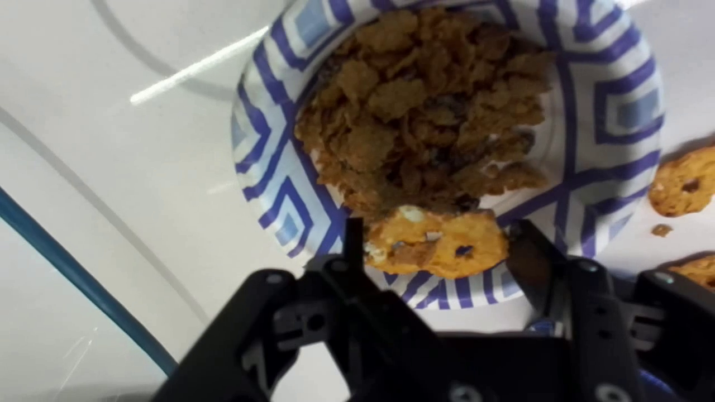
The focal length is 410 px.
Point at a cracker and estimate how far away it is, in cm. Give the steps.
Pixel: (483, 237)
Edge pixels: (425, 266), (499, 229)
Span in pixels = √((499 − 425)² + (266 − 229)²) = 83 px
Physical span ≈ 3.1 cm
Depth = focal length × physical span / span in pixels = 410 × 3.1 / 83 = 15.3 cm
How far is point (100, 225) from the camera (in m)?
0.249
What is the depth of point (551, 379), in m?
0.083
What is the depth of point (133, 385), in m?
0.367
